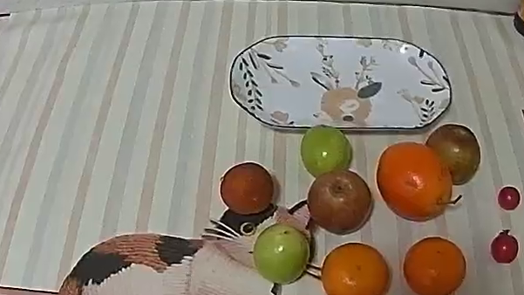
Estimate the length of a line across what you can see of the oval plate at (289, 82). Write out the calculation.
Real size ≈ 28.1 cm
Edge pixels: (230, 80), (449, 86)
Size in the image = √((449 - 230)² + (86 - 80)²) = 219 px
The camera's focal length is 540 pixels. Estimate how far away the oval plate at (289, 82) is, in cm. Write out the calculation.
Distance = focal length × real size / size in the image = 540 × 28.1 / 219 = 69.3 cm
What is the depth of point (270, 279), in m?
0.515
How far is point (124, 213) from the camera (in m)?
0.581
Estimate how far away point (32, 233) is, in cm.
56.8
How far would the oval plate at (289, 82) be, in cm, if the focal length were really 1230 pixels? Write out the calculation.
Distance = focal length × real size / size in the image = 1230 × 28.1 / 219 = 157.8 cm
